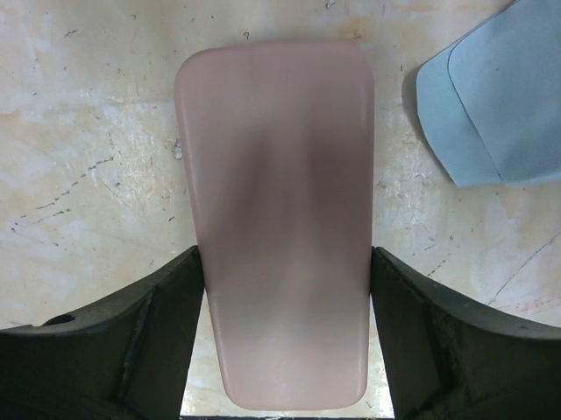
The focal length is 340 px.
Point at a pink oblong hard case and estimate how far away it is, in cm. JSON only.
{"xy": [275, 117], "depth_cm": 11.6}
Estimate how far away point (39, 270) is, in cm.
17.5
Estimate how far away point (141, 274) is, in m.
0.174
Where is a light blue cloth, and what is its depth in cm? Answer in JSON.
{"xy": [489, 91], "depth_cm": 13.5}
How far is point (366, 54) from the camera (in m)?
0.134
